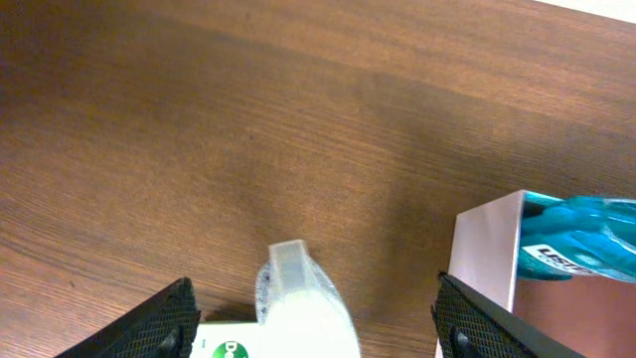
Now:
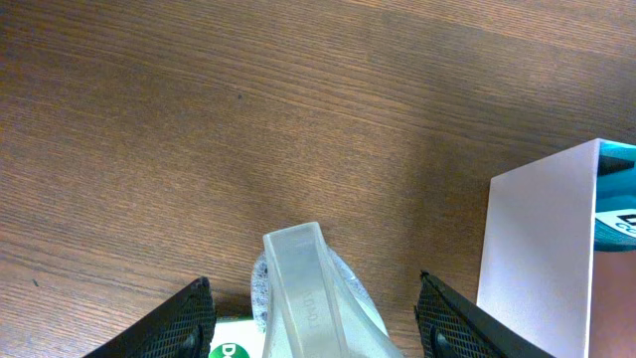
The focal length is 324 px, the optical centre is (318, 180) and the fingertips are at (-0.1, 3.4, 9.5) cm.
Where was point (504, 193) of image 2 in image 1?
[464, 228]
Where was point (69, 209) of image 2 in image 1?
[104, 224]
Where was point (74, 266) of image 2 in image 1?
[105, 271]
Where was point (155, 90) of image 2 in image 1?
[183, 129]
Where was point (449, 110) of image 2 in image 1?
[425, 157]
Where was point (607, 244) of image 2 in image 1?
[541, 273]
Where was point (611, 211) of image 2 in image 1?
[533, 245]
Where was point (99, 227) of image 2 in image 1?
[128, 240]
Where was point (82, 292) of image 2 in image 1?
[111, 295]
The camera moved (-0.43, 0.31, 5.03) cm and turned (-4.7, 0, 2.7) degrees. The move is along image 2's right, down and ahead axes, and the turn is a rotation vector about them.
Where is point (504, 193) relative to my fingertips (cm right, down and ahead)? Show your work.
In image 1: (464, 228)
Lens distortion: small
Corrected for the turn = (464, 228) rotated by (4.7, 0, -2.7) degrees = (464, 194)
Disparity in x = 464 − 504 = -40 px
Pixels from centre = 464 − 318 = 146 px
Depth = (focal length × move right − pixels from centre × move ahead) ÷ disparity = (324 × (-0.43) − 146 × 5.03) ÷ (-40) = (-139.32 − 734.38) ÷ (-40) = -873.7 ÷ (-40) = 21.8 cm
Right of the camera = (x − centre x) × depth ÷ focal length = (504 − 318) × 21.8 ÷ 324 = 12.5 cm
Down from the camera = (y − centre y) × depth ÷ focal length = (193 − 180) × 21.8 ÷ 324 = 0.9 cm
Offset = (right, down, depth) − fingertips = (12.5, 0.9, 21.8) − (-0.1, 3.4, 9.5) = (12.6, -2.5, 12.3) cm
Would the fingertips close on that exact spot? no
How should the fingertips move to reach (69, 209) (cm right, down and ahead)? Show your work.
In image 1: (104, 224)
Lens distortion: small
Corrected for the turn = (104, 224) rotated by (4.7, 0, -2.7) degrees = (108, 207)
Disparity in x = 108 − 69 = 39 px
Pixels from centre = 108 − 318 = -210 px
Depth = (focal length × move right − pixels from centre × move ahead) ÷ disparity = (324 × (-0.43) − (-210) × 5.03) ÷ 39 = (-139.32 − (-1056.3)) ÷ 39 = 916.98 ÷ 39 = 23.5 cm
Right of the camera ≈ -18.4 cm
Down from the camera ≈ 2.2 cm
Offset = (right, down, depth) − fingertips = (-18.4, 2.2, 23.5) − (-0.1, 3.4, 9.5) = (-18.3, -1.2, 14.0) cm
Would the fingertips close on that exact spot? no
